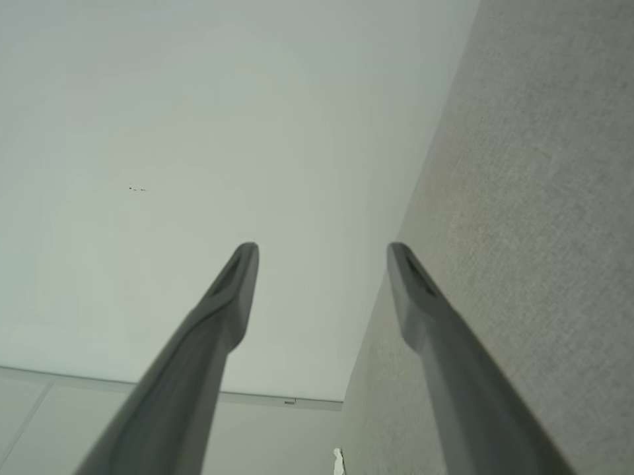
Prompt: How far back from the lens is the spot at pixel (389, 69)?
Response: ~20.8 inches

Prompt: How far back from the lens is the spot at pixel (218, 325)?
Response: ~3.1 inches

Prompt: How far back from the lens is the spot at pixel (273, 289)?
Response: ~32.7 inches

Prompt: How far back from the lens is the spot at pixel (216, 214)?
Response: ~27.8 inches

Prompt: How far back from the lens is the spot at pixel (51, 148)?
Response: ~24.9 inches

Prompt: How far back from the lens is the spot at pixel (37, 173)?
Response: ~26.2 inches

